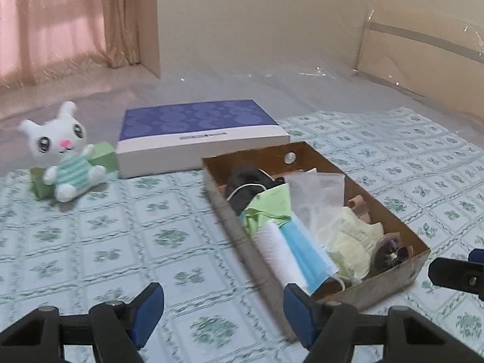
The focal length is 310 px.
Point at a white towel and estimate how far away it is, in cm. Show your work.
Pixel: (270, 241)
Edges: (270, 266), (292, 254)
Span in pixels = sqrt((292 - 270)**2 + (266 - 254)**2) = 25 px
Real span ~ 2.9 cm
Depth = focal length * real span / span in pixels = 310 * 2.9 / 25 = 36.0 cm
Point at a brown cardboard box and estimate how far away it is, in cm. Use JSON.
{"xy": [378, 287], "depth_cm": 32.2}
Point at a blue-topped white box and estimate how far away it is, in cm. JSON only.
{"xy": [169, 137], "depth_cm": 61.1}
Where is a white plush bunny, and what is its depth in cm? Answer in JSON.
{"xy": [58, 145], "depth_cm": 48.6}
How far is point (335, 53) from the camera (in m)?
1.56
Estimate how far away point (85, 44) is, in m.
1.65
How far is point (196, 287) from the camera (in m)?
0.38
